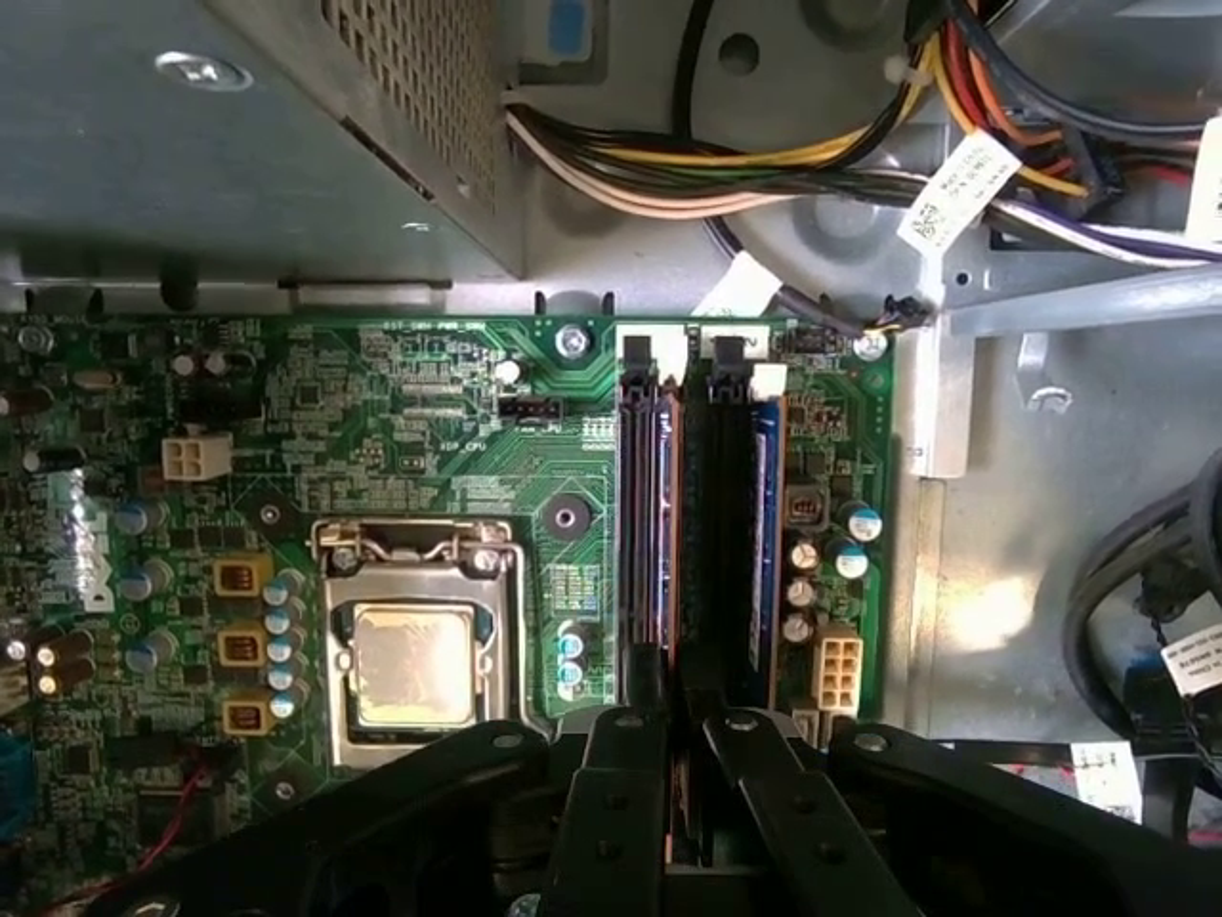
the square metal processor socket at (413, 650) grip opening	3.0 cm
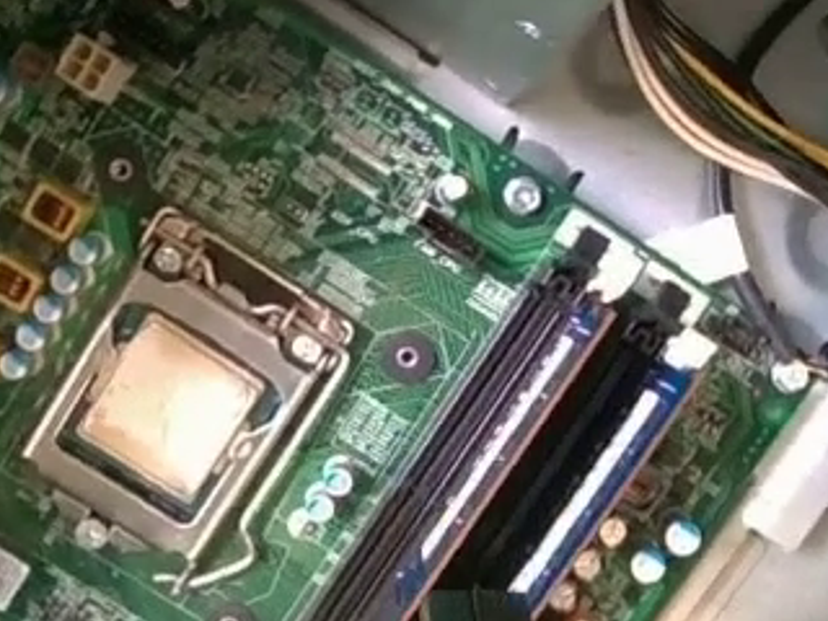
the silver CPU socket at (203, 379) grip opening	5.0 cm
